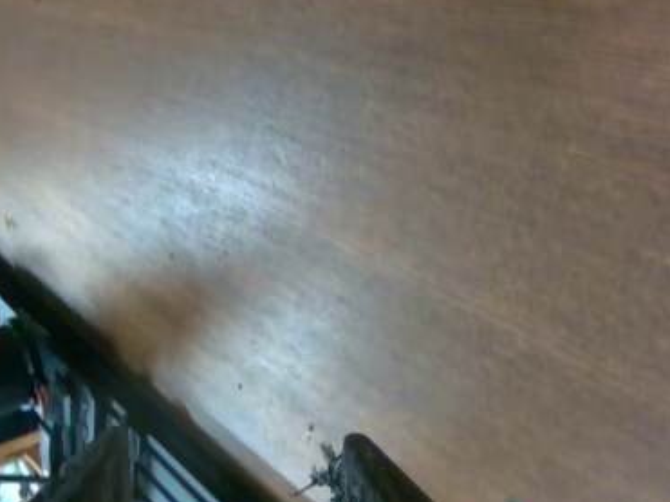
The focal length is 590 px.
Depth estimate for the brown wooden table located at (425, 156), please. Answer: 0.21 m
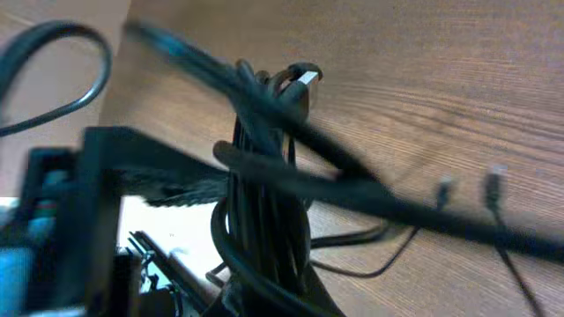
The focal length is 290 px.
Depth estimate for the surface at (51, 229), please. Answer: 0.10 m
